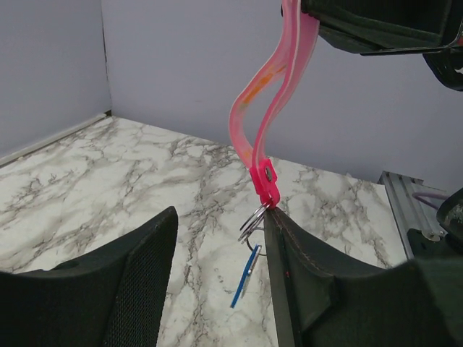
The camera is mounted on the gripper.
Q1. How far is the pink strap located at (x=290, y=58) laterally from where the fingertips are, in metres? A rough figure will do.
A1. right by 0.03

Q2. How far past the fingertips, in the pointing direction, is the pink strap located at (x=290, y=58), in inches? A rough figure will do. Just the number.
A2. 1

